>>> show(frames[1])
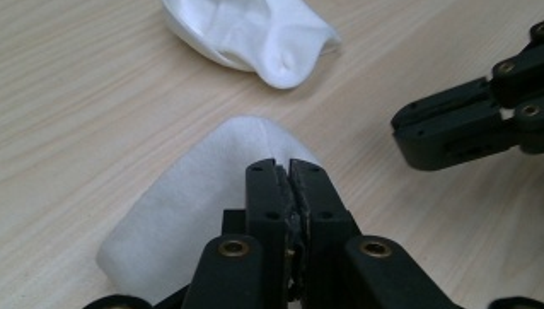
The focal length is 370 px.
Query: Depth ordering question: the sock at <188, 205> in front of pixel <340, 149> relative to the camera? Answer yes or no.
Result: Yes
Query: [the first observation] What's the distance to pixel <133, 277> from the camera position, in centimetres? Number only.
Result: 12.6
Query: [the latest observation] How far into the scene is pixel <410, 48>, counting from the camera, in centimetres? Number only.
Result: 26.1
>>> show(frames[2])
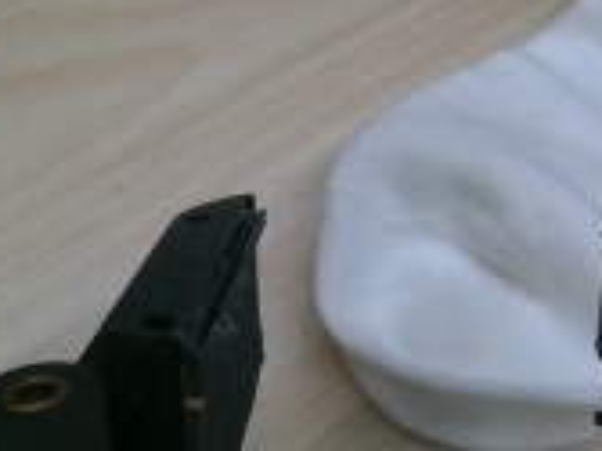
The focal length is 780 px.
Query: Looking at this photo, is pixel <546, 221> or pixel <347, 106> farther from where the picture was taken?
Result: pixel <347, 106>
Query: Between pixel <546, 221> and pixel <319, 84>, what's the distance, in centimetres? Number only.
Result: 6.8
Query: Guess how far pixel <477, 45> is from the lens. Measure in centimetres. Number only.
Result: 19.3
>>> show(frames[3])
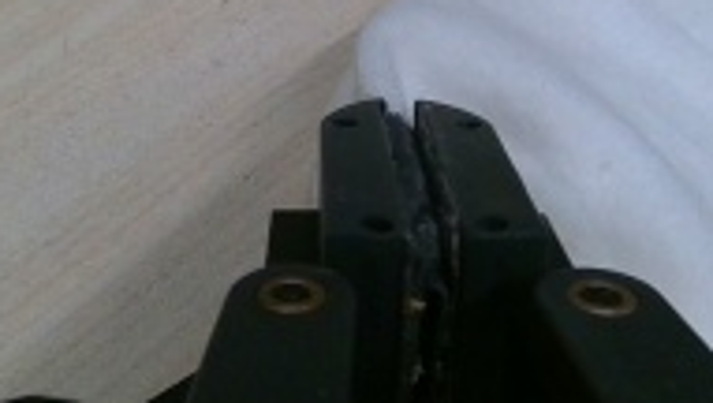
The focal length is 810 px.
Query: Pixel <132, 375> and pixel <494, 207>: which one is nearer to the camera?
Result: pixel <494, 207>
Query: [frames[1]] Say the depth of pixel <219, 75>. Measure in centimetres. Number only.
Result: 21.6
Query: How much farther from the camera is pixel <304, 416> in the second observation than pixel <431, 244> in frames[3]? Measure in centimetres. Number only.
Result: 5.3
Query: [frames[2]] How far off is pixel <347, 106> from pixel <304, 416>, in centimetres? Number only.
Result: 7.3
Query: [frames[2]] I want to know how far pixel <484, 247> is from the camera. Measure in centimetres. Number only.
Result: 13.7
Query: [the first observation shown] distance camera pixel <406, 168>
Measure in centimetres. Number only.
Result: 20.0
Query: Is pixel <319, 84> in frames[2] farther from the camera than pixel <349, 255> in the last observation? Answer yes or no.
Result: Yes
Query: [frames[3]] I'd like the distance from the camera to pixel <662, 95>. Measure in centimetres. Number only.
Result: 13.2
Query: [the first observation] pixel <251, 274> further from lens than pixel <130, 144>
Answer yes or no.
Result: No
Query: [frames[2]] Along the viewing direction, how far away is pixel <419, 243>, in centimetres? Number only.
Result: 13.8
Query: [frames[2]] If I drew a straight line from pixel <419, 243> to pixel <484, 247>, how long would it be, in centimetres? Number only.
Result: 1.2
